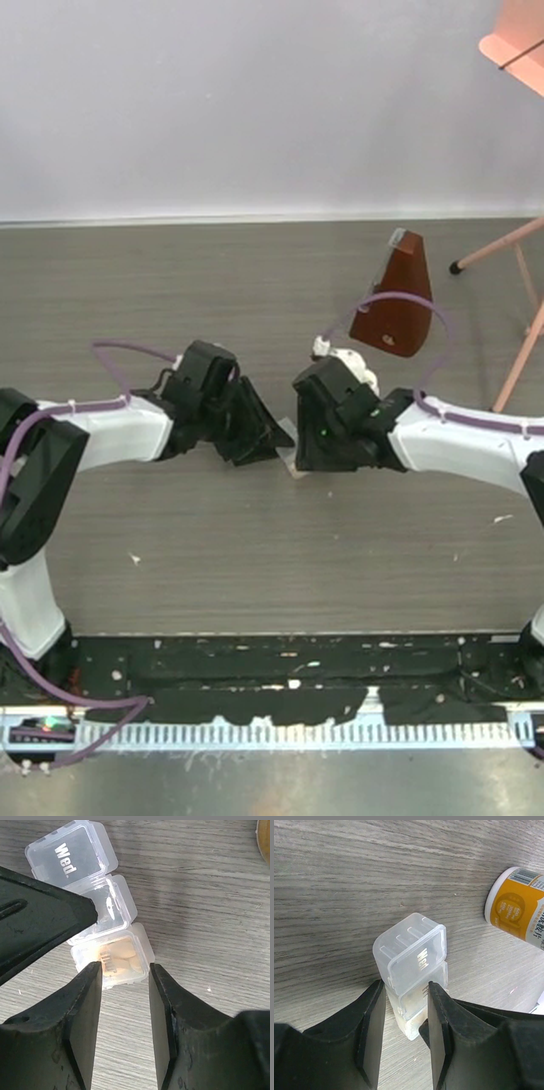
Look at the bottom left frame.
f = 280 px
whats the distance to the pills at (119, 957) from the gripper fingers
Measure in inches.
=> Approx. 0.3 in
